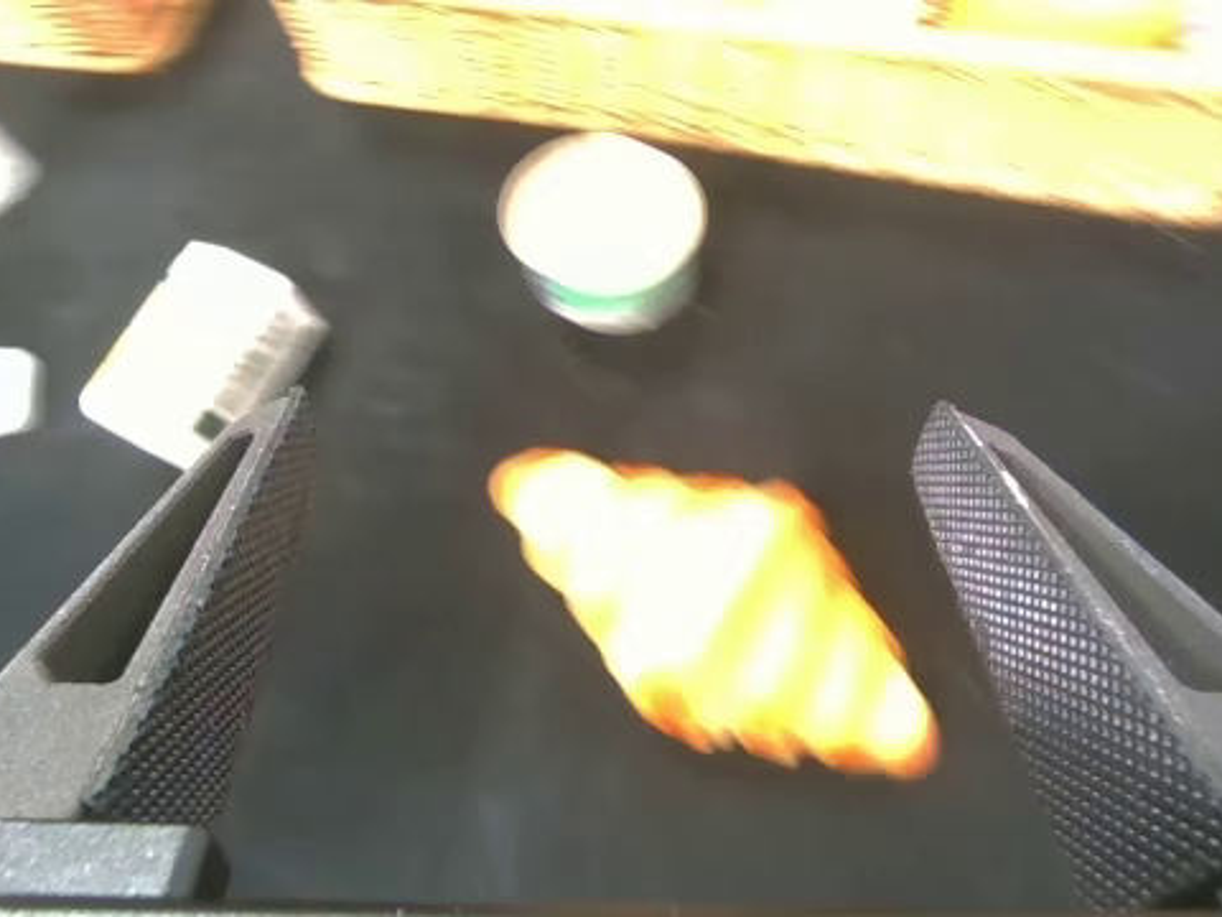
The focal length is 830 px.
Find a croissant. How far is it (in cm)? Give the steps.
Pixel: (714, 612)
Edges: (620, 686), (828, 534)
Apparent span = sqrt((828 - 620)^2 + (686 - 534)^2) = 258 px
Actual span ≈ 8.2 cm
Depth = focal length * actual span / apparent span = 830 * 8.2 / 258 = 26.4 cm
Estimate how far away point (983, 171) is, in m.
0.32
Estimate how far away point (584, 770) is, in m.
0.28
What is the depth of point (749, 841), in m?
0.26
